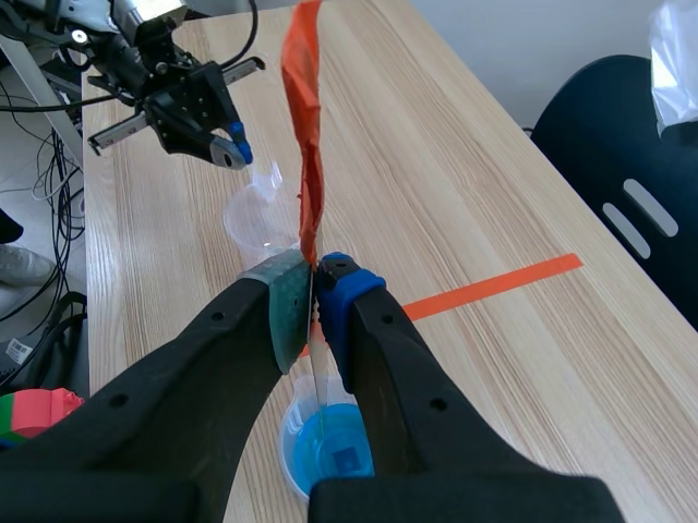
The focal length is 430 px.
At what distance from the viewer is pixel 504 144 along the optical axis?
2.007 feet

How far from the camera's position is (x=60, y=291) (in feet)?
3.958

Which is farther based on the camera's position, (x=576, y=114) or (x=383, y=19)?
(x=383, y=19)

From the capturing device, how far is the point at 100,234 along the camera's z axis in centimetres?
50.6

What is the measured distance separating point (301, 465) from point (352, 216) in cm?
29.3

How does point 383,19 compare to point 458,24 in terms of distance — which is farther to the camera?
point 458,24

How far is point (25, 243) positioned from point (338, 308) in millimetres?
1576

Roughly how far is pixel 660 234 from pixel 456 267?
31.1 centimetres

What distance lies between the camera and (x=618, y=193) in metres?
0.618

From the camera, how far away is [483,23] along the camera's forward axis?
985 millimetres

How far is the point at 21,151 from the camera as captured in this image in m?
1.529

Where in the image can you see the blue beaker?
[328, 449]

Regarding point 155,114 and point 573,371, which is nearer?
point 155,114

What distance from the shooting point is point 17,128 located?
5.240 feet

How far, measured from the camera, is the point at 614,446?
388 millimetres

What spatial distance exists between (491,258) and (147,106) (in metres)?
0.384

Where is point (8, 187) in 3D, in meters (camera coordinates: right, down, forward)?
(-1.185, -0.243, 1.434)

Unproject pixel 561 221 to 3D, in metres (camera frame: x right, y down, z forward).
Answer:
(0.258, -0.047, 0.535)
